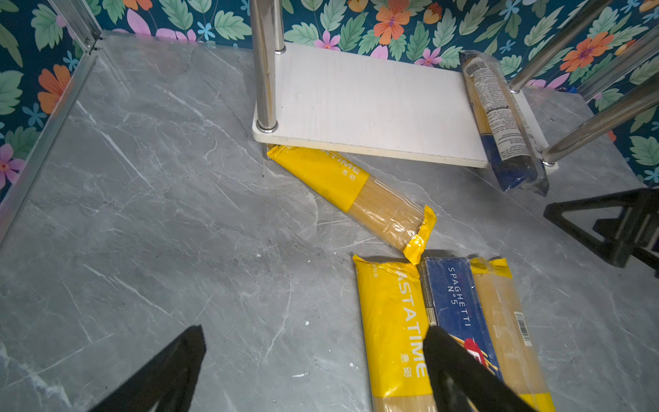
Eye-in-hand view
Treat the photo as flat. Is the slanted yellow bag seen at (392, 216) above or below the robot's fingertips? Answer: The slanted yellow bag seen at (392, 216) appears above the robot's fingertips in the photo.
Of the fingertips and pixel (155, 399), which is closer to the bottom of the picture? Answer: Pixel (155, 399) is closer to the bottom edge than the fingertips.
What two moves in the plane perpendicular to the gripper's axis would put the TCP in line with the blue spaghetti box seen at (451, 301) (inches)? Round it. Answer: In the tool frame, pointing the fingers straight at the blue spaghetti box seen at (451, 301) calls for a shift of 7 inches right and 6 inches down.
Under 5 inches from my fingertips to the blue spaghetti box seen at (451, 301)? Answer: no
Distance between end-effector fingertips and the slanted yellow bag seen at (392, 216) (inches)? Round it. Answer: Looks like 11 inches.
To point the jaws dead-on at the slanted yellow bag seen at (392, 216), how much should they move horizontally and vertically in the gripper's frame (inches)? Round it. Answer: The gripper should go 5 inches right and 3 inches down.
